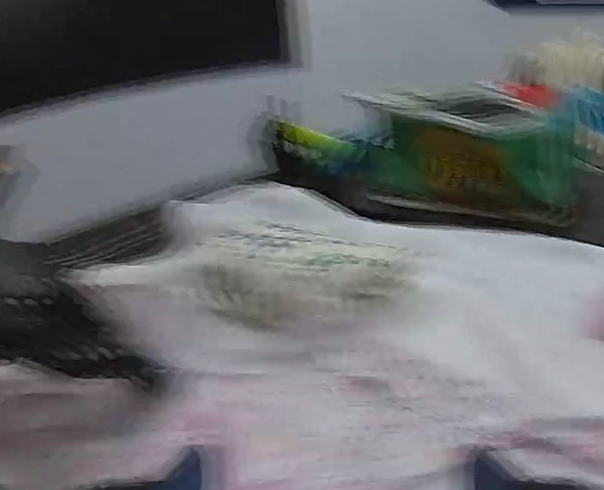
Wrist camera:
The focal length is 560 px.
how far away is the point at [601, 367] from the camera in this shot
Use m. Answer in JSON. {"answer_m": 0.340}
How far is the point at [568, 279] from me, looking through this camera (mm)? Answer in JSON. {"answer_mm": 473}
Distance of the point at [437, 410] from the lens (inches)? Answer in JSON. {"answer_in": 12.8}
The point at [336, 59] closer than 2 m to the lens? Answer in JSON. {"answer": false}
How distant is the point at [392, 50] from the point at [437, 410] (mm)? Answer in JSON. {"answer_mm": 2921}
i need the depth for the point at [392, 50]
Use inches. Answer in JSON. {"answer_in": 116.8}
